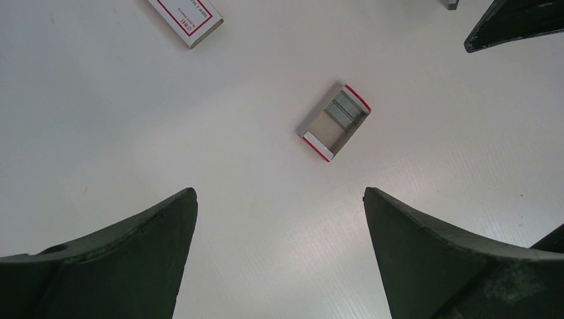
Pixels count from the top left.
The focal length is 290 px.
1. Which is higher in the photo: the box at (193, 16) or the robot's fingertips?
The box at (193, 16).
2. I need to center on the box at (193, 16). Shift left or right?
Left.
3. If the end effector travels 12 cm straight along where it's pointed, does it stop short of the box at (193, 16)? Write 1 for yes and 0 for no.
1
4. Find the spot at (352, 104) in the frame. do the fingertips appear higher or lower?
Lower.
